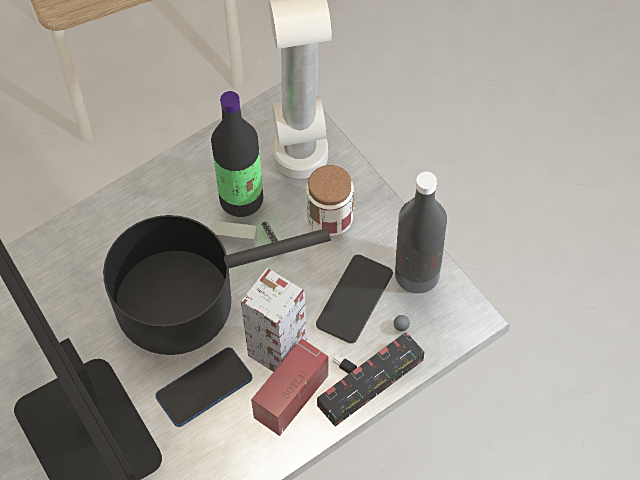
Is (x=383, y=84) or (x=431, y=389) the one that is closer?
(x=431, y=389)

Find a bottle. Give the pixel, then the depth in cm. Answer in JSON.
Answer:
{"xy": [236, 160], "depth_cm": 234.6}

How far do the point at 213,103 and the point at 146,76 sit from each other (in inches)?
7.17

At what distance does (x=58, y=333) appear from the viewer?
2.403 meters

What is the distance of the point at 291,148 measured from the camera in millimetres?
2496

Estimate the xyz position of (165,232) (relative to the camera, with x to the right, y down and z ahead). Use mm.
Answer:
(-255, -12, 2417)

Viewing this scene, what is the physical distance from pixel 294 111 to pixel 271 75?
116.3 centimetres

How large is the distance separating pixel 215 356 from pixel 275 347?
5.70 inches

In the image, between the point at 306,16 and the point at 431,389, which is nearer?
the point at 306,16

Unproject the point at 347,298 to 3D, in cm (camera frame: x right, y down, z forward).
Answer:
(4.5, 9.7, 241.9)

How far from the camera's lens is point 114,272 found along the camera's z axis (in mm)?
2392

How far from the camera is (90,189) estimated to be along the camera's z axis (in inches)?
132.41

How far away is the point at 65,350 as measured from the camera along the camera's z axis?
2.081 m

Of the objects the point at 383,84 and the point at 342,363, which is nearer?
the point at 342,363

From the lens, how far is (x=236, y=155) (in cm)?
233.8

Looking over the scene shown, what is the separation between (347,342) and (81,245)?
1.594ft

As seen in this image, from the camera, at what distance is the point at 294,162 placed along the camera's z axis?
251.6 cm

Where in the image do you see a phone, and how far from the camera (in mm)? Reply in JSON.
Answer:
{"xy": [203, 386], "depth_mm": 2346}

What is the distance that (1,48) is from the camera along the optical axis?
140.12 inches
